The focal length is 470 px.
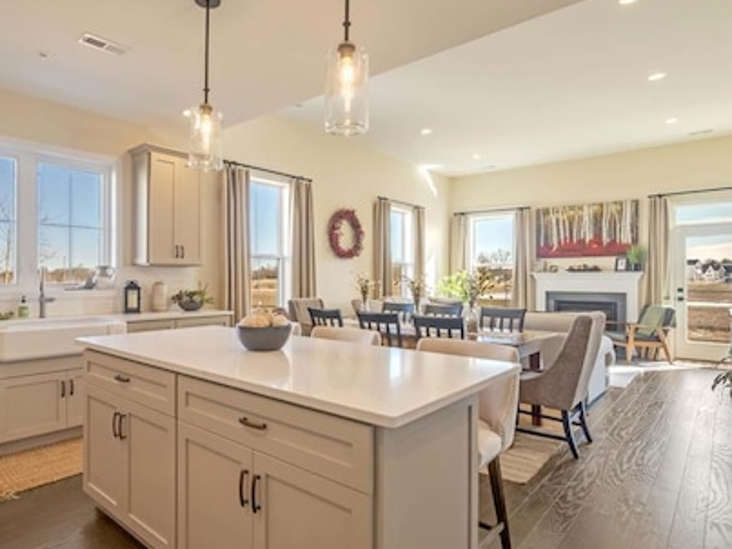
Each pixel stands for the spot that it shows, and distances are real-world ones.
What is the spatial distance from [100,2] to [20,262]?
228 cm

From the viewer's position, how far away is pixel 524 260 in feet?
28.9

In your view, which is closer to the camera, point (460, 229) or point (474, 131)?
point (474, 131)

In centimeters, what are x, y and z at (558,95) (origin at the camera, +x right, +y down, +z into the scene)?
(202, -193, 543)

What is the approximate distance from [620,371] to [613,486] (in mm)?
4089

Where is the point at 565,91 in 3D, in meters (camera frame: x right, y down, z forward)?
(2.06, -1.93, 5.33)

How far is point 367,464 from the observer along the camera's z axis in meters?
1.24

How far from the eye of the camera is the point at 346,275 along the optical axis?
275 inches

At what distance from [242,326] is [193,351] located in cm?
25

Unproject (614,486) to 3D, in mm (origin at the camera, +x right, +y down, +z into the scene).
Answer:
(1446, 1263, 2996)

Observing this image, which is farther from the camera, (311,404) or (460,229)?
(460,229)

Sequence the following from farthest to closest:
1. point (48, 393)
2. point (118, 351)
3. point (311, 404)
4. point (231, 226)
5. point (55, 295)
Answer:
point (231, 226) > point (55, 295) > point (48, 393) > point (118, 351) > point (311, 404)

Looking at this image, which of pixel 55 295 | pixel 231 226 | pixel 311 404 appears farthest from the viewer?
pixel 231 226

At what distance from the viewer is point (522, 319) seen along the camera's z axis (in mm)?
4011

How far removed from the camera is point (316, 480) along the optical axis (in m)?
1.34

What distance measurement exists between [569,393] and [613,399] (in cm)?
188

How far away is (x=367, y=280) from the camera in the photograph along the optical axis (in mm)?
7243

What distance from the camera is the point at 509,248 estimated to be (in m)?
9.09

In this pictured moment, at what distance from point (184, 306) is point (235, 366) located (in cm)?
295

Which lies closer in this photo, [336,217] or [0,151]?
[0,151]

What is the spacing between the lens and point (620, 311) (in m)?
7.93

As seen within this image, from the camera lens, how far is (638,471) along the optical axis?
3.24 meters

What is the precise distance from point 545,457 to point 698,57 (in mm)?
3834
